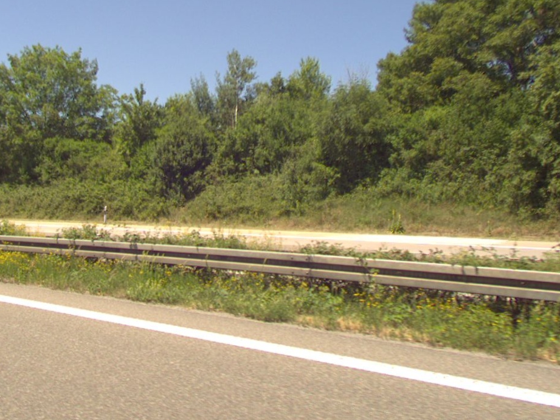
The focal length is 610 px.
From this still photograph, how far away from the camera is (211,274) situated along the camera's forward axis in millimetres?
9660

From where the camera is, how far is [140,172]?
134ft

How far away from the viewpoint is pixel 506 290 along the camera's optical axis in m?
7.28

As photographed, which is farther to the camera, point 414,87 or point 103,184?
point 103,184

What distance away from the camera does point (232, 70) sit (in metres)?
43.9

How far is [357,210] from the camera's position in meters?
31.8

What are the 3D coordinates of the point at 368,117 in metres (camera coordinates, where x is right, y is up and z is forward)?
(4.45, 4.72, 33.08)

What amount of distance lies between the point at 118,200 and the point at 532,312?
113ft

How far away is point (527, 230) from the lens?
27.4 meters

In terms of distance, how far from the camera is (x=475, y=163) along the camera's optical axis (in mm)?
30377

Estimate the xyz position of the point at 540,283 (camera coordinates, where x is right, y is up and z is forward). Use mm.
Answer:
(2682, -745, 7122)

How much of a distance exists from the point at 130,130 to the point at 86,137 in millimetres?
13764

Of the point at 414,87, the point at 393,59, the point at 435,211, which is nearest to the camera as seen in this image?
the point at 435,211

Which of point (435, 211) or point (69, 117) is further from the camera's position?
point (69, 117)

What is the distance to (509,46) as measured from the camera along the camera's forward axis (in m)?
34.3

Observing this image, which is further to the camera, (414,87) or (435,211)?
(414,87)

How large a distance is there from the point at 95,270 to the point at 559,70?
24.6 m

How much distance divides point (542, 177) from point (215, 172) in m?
17.8

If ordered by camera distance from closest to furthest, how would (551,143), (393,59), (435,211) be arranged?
(551,143)
(435,211)
(393,59)

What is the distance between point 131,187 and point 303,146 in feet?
37.8

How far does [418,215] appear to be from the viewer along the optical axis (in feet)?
98.9

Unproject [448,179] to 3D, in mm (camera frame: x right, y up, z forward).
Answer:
(7851, 1475, 31269)

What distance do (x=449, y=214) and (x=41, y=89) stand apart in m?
34.8
